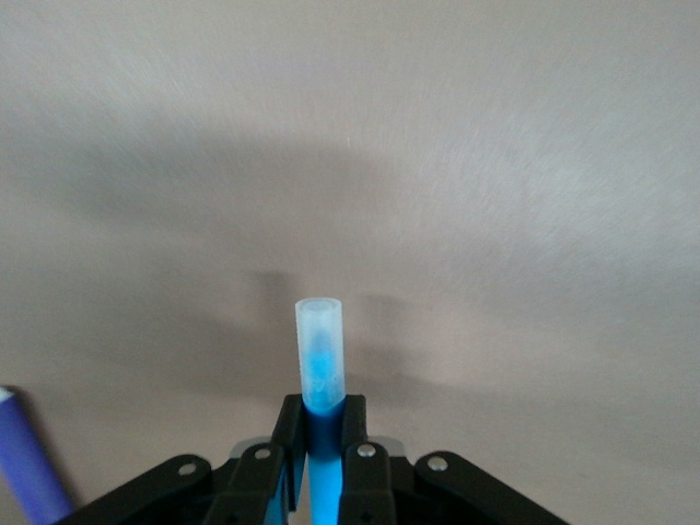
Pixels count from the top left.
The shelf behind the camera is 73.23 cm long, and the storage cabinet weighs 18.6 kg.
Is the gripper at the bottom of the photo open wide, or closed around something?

Closed around something

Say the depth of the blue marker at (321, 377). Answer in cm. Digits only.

13.8

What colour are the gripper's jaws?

Black

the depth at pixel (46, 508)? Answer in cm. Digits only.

19.8

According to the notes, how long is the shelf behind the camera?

73.23 cm

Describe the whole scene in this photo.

A black gripper holds a bright blue, marker-like tube with a translucent, pale upper end. Part of a darker blue cylinder with a white tip shows at the lower left. Behind them is a plain, slightly shiny greyish surface with soft shadows.

